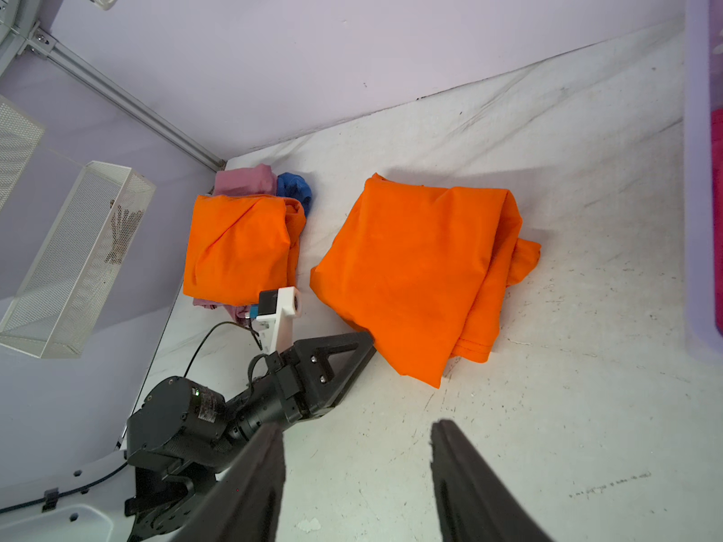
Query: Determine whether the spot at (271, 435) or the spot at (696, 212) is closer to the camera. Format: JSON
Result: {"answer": "spot at (271, 435)"}
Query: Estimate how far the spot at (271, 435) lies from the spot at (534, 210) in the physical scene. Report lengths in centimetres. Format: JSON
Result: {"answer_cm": 32.1}
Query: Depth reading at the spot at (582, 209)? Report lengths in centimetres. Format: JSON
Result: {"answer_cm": 29.1}
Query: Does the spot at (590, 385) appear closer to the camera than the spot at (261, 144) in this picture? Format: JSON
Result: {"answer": true}
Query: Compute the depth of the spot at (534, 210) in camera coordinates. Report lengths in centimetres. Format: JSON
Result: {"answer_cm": 31.5}
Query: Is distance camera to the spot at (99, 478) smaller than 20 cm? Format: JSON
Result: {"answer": false}
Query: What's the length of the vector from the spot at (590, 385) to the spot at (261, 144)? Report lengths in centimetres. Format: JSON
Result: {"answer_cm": 69.7}
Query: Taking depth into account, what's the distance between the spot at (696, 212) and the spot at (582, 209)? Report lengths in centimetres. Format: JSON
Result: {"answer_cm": 11.1}
